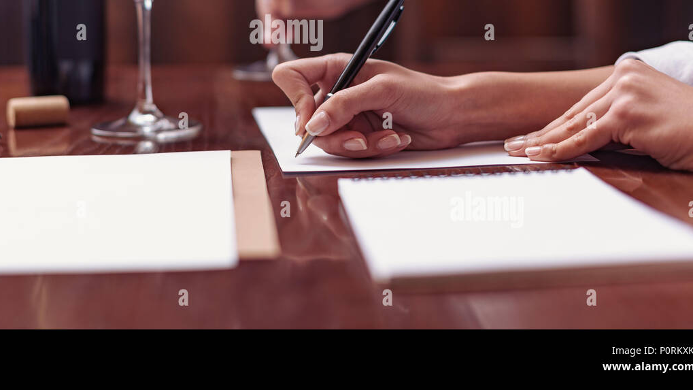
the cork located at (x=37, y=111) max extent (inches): 1.7
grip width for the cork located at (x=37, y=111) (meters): 0.020
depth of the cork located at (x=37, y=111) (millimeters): 1001
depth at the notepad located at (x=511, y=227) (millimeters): 692
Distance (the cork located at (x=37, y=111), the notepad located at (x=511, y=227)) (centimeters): 42.7
